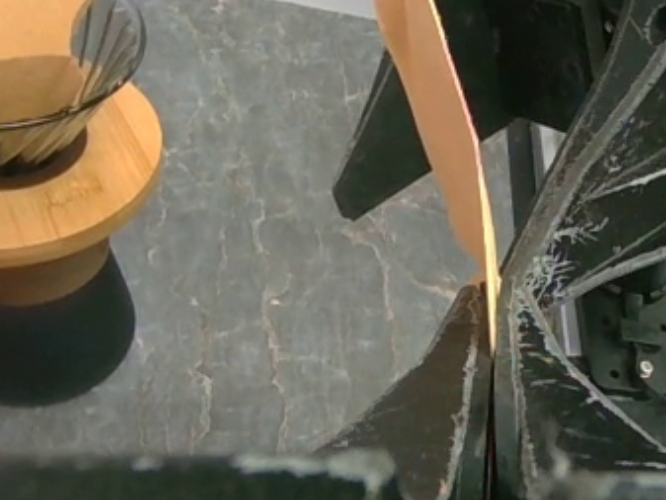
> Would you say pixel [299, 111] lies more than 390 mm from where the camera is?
Yes.
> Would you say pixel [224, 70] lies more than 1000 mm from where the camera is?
No.
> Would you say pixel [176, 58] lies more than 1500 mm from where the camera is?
No.
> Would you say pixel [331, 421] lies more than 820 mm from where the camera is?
No.
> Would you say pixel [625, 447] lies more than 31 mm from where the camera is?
Yes.
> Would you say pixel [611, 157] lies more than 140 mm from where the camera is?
Yes.
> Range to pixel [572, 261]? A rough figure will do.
About 208 mm.
